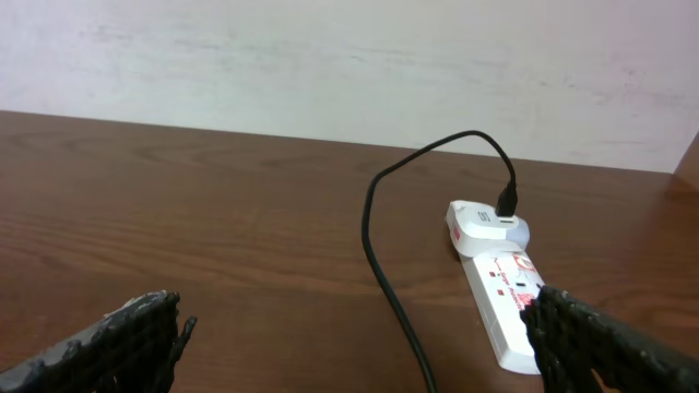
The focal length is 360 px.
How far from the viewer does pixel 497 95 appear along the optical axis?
0.554 m

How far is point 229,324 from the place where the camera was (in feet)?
0.922

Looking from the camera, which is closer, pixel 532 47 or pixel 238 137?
pixel 532 47

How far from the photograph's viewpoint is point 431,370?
0.260m

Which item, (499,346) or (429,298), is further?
(429,298)

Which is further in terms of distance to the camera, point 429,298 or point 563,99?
point 563,99

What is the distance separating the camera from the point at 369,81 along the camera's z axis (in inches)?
21.78

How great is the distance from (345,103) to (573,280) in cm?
39.4

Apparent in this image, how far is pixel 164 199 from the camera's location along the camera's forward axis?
42.2 centimetres

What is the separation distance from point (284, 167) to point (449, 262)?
26.9cm

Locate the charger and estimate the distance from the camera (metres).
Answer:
[477,225], 0.333 metres

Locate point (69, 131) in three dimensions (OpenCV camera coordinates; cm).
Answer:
(-44.4, -10.2, 56.3)

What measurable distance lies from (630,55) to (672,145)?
0.611 feet

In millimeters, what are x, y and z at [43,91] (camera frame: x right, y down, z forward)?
(-506, -173, 586)

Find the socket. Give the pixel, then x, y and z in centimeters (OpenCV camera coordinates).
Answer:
(502, 289), at (13.6, 8.2, 30.6)

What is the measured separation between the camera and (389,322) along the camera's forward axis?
0.970ft

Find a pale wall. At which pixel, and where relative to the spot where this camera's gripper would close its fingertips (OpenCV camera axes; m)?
[350,55], offset (0.006, -0.246, 0.440)

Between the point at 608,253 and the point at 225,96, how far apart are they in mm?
575

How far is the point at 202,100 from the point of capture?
581 millimetres

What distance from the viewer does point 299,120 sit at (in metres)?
0.591
